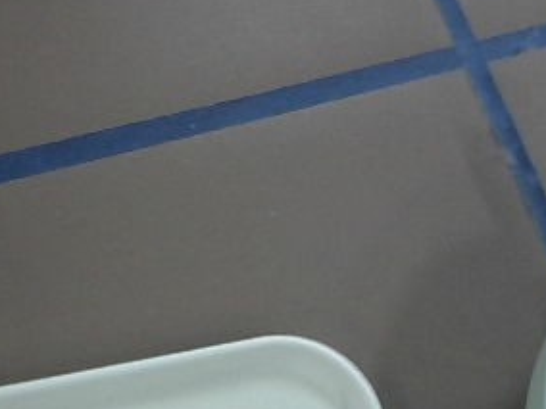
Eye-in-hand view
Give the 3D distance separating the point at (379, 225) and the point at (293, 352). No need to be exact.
Approximately 55 millimeters.
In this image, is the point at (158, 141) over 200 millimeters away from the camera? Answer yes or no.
Yes.
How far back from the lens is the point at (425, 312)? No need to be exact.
Approximately 307 millimeters.
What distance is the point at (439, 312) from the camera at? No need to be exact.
Approximately 308 millimeters.
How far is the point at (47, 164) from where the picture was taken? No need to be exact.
Approximately 302 millimeters.
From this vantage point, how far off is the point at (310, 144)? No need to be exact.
Approximately 318 millimeters.
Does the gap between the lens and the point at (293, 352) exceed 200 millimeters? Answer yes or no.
Yes.
